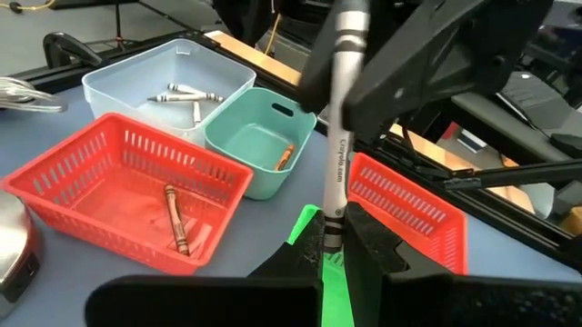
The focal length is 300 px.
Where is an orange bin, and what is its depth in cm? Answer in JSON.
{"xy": [92, 184], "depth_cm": 27.7}
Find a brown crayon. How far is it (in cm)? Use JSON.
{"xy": [170, 191], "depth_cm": 29.5}
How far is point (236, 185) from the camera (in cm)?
29.6
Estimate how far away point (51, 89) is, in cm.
34.4
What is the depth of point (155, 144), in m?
0.290
